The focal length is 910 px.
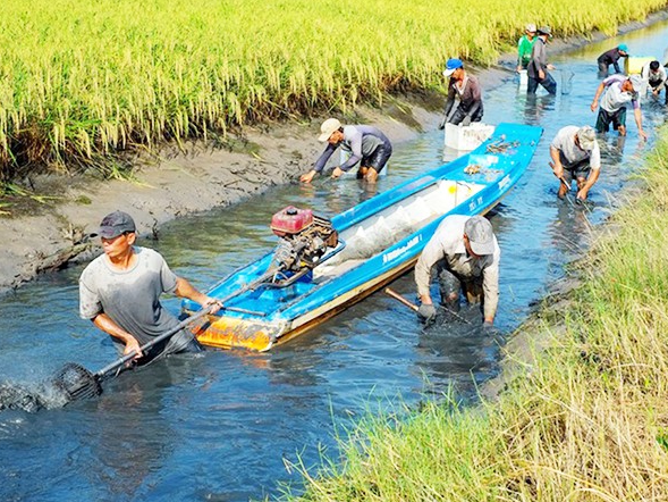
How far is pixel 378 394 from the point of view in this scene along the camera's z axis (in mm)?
6705

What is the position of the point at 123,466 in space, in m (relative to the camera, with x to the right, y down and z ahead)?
(-1.32, 1.35, 5.73)

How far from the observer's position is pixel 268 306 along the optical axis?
780 cm

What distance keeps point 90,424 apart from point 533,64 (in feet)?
52.3

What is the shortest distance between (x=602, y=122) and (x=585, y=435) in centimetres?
1262

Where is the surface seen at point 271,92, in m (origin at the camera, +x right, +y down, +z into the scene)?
(-0.93, -2.36, 13.59)

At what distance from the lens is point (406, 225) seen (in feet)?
31.4

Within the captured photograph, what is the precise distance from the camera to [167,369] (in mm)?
7011

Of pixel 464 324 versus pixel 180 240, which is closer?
pixel 464 324

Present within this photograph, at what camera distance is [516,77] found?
75.9ft

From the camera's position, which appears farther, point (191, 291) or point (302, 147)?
point (302, 147)

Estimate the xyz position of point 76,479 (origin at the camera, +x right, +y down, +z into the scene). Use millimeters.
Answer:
(-1561, 1386, 5544)

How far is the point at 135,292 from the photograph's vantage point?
6.54 metres

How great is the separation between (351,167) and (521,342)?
5.34 metres

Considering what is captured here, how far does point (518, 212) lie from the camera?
11900 millimetres

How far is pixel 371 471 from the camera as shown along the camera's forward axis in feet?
14.5

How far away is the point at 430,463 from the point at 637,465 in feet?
3.09

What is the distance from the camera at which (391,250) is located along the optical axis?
867cm

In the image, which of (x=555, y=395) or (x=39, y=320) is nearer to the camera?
(x=555, y=395)

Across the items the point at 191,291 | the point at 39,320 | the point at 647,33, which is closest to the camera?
the point at 191,291

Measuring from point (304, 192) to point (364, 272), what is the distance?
4352 millimetres

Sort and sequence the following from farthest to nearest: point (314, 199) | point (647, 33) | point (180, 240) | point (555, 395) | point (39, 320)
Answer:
1. point (647, 33)
2. point (314, 199)
3. point (180, 240)
4. point (39, 320)
5. point (555, 395)

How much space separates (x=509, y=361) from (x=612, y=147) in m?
9.58
